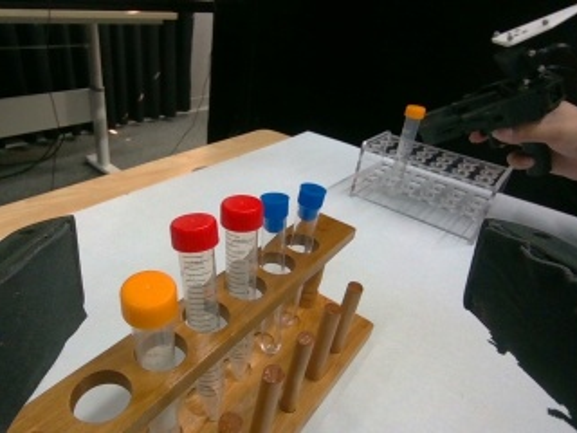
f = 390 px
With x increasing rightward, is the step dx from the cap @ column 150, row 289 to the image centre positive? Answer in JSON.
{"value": "yes"}
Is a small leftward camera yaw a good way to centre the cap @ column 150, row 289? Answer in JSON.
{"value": "yes"}
